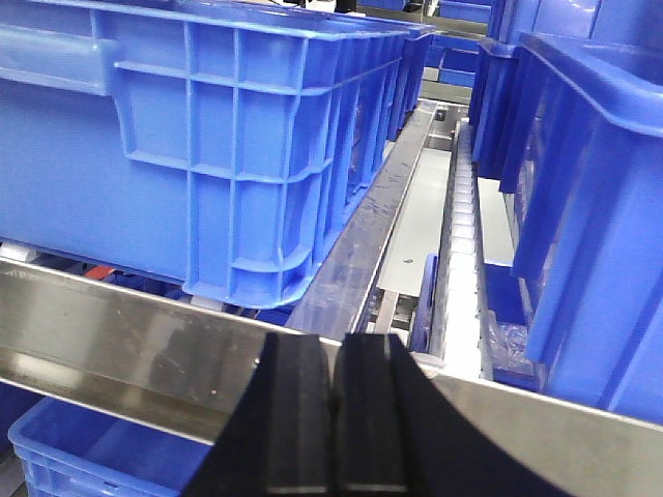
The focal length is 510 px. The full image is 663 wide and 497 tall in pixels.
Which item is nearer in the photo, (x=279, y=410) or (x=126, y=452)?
(x=279, y=410)

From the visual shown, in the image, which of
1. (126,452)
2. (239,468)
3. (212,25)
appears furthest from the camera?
(126,452)

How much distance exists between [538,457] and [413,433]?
0.216 metres

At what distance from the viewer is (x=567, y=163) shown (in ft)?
0.976

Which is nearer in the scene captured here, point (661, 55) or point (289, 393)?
point (289, 393)

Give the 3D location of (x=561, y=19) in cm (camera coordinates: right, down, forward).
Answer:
(28.6, -26.8, 64.2)

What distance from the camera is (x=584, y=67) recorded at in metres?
0.273

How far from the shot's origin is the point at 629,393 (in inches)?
9.91

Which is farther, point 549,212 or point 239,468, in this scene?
point 549,212

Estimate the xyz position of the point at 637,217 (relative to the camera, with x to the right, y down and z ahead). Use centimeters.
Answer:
(13.0, -0.7, 21.9)

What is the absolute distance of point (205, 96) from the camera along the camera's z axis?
259 millimetres

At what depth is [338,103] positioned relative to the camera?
12.81 inches

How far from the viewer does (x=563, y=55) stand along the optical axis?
1.100 ft

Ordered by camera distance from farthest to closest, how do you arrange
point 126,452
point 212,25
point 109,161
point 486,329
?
point 126,452 → point 486,329 → point 109,161 → point 212,25

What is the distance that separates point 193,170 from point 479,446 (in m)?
0.230

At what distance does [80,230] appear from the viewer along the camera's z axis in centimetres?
32.1

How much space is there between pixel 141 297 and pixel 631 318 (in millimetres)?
253

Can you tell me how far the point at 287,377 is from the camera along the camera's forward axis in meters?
0.096

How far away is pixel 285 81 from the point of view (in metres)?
0.252

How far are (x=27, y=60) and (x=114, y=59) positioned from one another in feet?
0.153

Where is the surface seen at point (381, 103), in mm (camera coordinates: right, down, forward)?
(53, -137, 533)

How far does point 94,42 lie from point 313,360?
0.223 m

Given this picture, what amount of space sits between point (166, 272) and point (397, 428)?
0.846 feet
